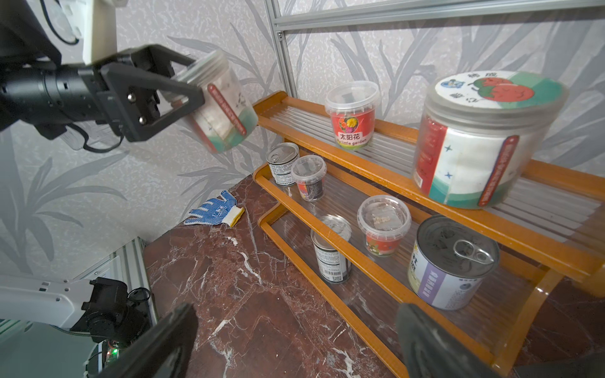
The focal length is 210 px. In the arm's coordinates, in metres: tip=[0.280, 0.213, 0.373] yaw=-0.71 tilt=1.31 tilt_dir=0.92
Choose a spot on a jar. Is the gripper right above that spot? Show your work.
Jar: pixel (490, 112)
Going straight down, the gripper lands: below the picture
Offset right in the picture ~ 0.137 m
Offset up in the picture ~ 0.105 m
Picture right, in the arm's axes = (cos(yaw), sin(yaw)) = (cos(-0.71), sin(-0.71)) = (0.758, -0.652)
Picture up, in the arm's axes = (-sin(yaw), cos(yaw)) = (0.652, 0.758)
Move = offset right * picture right + offset up * picture up = 0.137 * (0.758, -0.652) + 0.105 * (0.652, 0.758) = (0.172, -0.010) m
New position = tip + move = (0.280, 0.213) + (0.172, -0.010) = (0.452, 0.203) m
Length of the move = sqrt(0.172**2 + (-0.010)**2) = 0.172 m
Lined up (within 0.02 m)? 0.172 >= 0.02, so no
